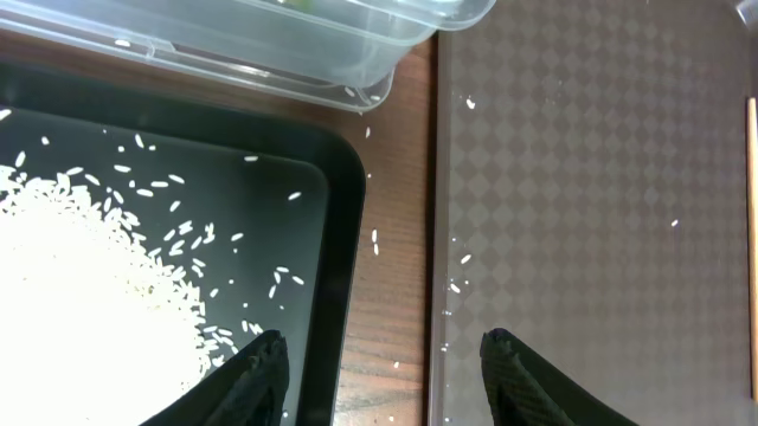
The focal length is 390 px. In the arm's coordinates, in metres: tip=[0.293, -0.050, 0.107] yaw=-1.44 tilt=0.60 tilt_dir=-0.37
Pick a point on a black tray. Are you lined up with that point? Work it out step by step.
Black tray: pixel (75, 110)
Where the gripper would land if lowered straight down: (312, 289)
Offset right in the image ≈ -0.109 m
Offset up in the image ≈ 0.084 m
Image right, in the arm's axes = (cos(yaw), sin(yaw)) = (cos(-1.44), sin(-1.44)) = (0.130, -0.991)
Image up, in the arm's axes = (-sin(yaw), cos(yaw)) = (0.991, 0.130)
Move = offset right · image right + offset up · image up = -0.109 · (0.130, -0.991) + 0.084 · (0.991, 0.130) = (0.069, 0.119) m
New position = tip + move = (0.293, -0.050) + (0.069, 0.119) = (0.362, 0.069) m
Distance to move = √(0.069² + 0.119²) = 0.138 m
Lined up (within 0.02 m)? 0.138 ≥ 0.02, so no
